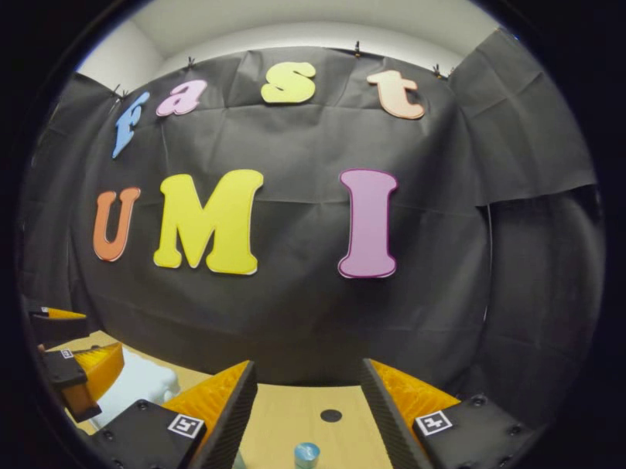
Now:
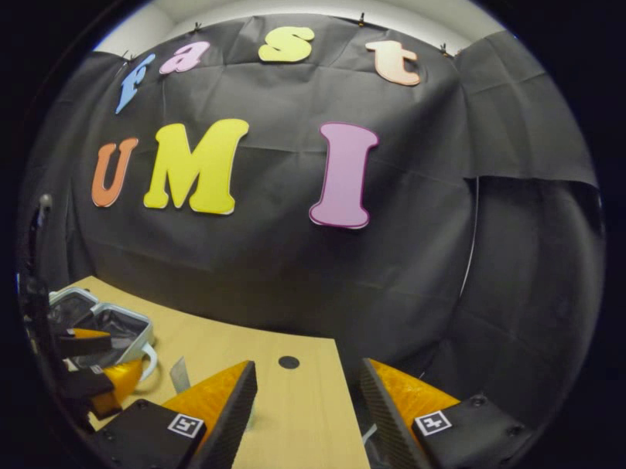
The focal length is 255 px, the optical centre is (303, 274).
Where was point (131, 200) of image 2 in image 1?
[139, 256]
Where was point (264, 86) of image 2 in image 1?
[272, 131]
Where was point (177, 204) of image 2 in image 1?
[193, 264]
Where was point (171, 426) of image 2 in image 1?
on the gripper
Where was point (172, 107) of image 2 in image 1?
[175, 155]
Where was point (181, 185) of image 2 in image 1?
[195, 243]
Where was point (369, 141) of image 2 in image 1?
[389, 185]
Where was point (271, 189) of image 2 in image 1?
[295, 245]
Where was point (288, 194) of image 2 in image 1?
[313, 249]
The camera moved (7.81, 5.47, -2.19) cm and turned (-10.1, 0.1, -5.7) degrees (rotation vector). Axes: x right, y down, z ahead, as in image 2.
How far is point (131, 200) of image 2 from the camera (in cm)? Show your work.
In image 1: (139, 256)
Lens distortion: too large to triangulate
Depth ≈ 67.8 cm
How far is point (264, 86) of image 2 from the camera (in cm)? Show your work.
In image 1: (272, 131)
Lens distortion: too large to triangulate
Depth ≈ 58.5 cm
